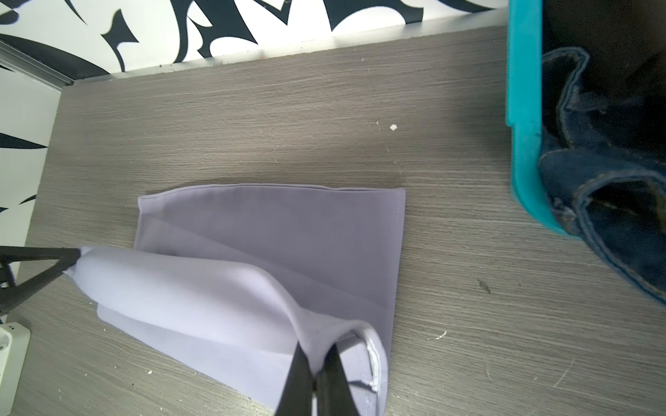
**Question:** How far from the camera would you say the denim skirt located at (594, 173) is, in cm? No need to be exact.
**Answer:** The denim skirt located at (594, 173) sits 12 cm from the camera.

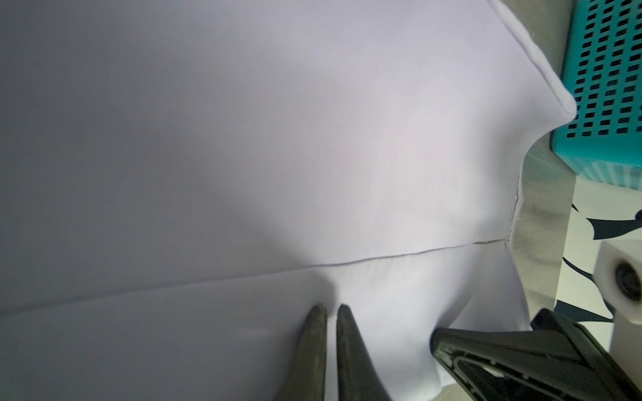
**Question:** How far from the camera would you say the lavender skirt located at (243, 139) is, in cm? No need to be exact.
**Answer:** The lavender skirt located at (243, 139) sits 7 cm from the camera.

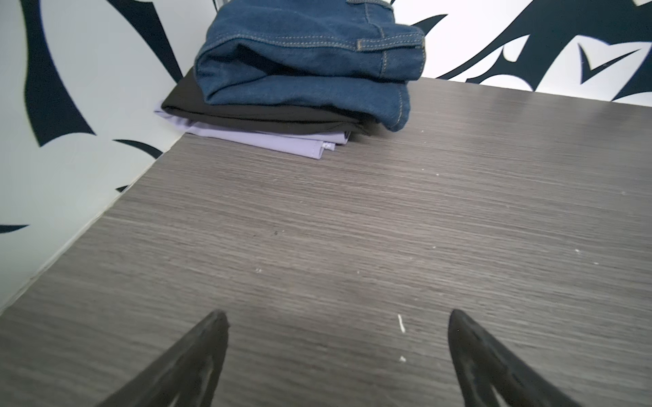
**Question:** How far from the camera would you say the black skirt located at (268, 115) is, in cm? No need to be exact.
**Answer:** The black skirt located at (268, 115) sits 22 cm from the camera.

